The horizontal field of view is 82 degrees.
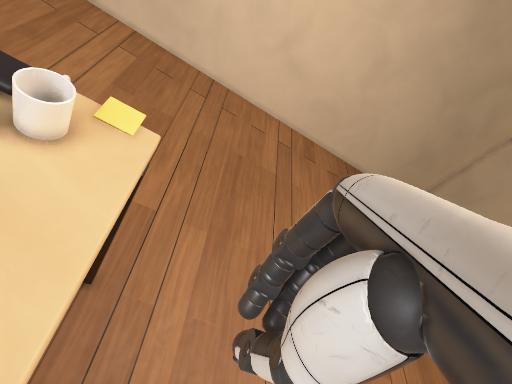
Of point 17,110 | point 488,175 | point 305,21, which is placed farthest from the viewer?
point 488,175

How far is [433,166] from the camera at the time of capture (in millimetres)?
3012

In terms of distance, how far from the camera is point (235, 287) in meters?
1.460

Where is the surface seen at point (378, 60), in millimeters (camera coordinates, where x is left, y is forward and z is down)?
(-977, 2338, -1049)

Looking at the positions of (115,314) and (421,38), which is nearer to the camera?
(115,314)

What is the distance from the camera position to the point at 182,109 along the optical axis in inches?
81.51

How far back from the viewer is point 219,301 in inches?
53.89

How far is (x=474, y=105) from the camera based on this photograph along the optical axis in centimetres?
252.8

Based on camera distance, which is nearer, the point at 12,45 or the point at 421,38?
the point at 12,45

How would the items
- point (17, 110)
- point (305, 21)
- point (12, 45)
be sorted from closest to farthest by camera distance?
1. point (17, 110)
2. point (12, 45)
3. point (305, 21)

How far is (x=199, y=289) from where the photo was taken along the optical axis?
1.350 metres

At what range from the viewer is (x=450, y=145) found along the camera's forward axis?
282.3cm

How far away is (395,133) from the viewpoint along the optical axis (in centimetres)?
278.3

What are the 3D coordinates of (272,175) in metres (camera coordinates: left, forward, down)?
(-0.124, 2.199, -0.124)

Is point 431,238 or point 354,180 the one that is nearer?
point 431,238

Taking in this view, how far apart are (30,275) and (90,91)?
1592 millimetres

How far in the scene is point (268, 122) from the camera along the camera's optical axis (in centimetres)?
265.0

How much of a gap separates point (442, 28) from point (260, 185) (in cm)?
176.5

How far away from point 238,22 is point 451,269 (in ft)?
8.294

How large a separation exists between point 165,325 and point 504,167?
309.6cm

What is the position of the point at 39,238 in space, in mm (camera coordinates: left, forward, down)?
(332, 450, 71)

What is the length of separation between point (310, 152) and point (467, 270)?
9.007ft

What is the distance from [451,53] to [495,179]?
124.4cm
